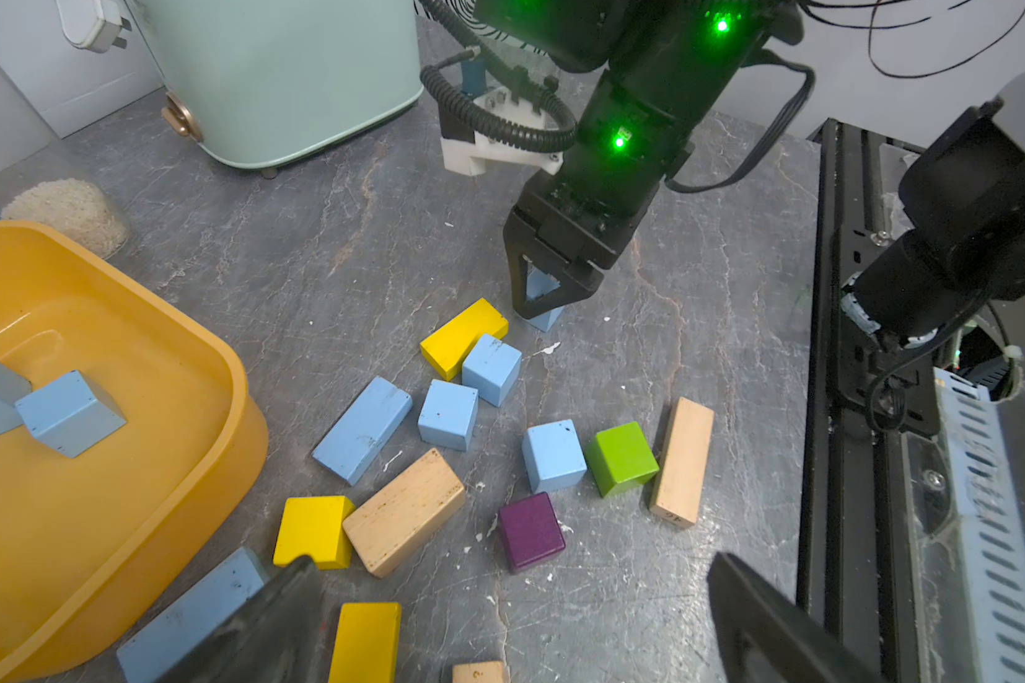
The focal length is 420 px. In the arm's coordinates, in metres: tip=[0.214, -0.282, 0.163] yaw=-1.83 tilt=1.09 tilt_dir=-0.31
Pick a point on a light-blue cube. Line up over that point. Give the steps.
Light-blue cube: pixel (552, 452)
Spot straight below the gripper: (490, 610)
Gap right in the picture: about 0.034 m
Gap up in the picture: about 0.071 m
Picture right, in the arm's axes = (cos(yaw), sin(yaw)) = (cos(-1.83), sin(-1.83)) = (-0.256, -0.967)
Picture up, in the arm's axes = (-sin(yaw), cos(yaw)) = (0.967, -0.256)
Move = gap right * picture right + gap up * picture up = 0.034 * (-0.256, -0.967) + 0.071 * (0.967, -0.256) = (0.060, -0.051) m
New position = tip + move = (0.214, -0.282) + (0.060, -0.051) = (0.274, -0.333) m
Distance to move = sqrt(0.060^2 + (-0.051)^2) = 0.079 m
Lined up before moving (within 0.02 m)? 0.079 >= 0.02, so no
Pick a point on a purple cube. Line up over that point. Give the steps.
Purple cube: pixel (532, 535)
Spot straight below the gripper: (490, 610)
Gap right in the picture: about 0.020 m
Gap up in the picture: about 0.029 m
Picture right, in the arm's axes = (cos(yaw), sin(yaw)) = (cos(-1.83), sin(-1.83)) = (-0.256, -0.967)
Picture up, in the arm's axes = (-sin(yaw), cos(yaw)) = (0.967, -0.256)
Move = gap right * picture right + gap up * picture up = 0.020 * (-0.256, -0.967) + 0.029 * (0.967, -0.256) = (0.023, -0.027) m
New position = tip + move = (0.214, -0.282) + (0.023, -0.027) = (0.237, -0.309) m
Distance to move = sqrt(0.023^2 + (-0.027)^2) = 0.035 m
Lined up before moving (within 0.02 m)? 0.035 >= 0.02, so no
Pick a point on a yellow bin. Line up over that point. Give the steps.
Yellow bin: pixel (56, 540)
Spot straight below the gripper: (490, 610)
Gap right in the picture: about -0.236 m
Gap up in the picture: about 0.031 m
Picture right, in the arm's axes = (cos(yaw), sin(yaw)) = (cos(-1.83), sin(-1.83)) = (-0.256, -0.967)
Picture up, in the arm's axes = (-sin(yaw), cos(yaw)) = (0.967, -0.256)
Move = gap right * picture right + gap up * picture up = -0.236 * (-0.256, -0.967) + 0.031 * (0.967, -0.256) = (0.090, 0.220) m
New position = tip + move = (0.214, -0.282) + (0.090, 0.220) = (0.304, -0.062) m
Distance to move = sqrt(0.090^2 + 0.220^2) = 0.238 m
Lined up before moving (within 0.02 m)? 0.238 >= 0.02, so no
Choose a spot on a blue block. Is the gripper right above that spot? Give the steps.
Blue block: pixel (346, 452)
Spot straight below the gripper: (490, 610)
Gap right in the picture: about -0.089 m
Gap up in the picture: about 0.074 m
Picture right, in the arm's axes = (cos(yaw), sin(yaw)) = (cos(-1.83), sin(-1.83)) = (-0.256, -0.967)
Picture up, in the arm's axes = (-sin(yaw), cos(yaw)) = (0.967, -0.256)
Move = gap right * picture right + gap up * picture up = -0.089 * (-0.256, -0.967) + 0.074 * (0.967, -0.256) = (0.094, 0.067) m
New position = tip + move = (0.214, -0.282) + (0.094, 0.067) = (0.308, -0.215) m
Distance to move = sqrt(0.094^2 + 0.067^2) = 0.115 m
Lined up (within 0.02 m)? 0.115 >= 0.02, so no
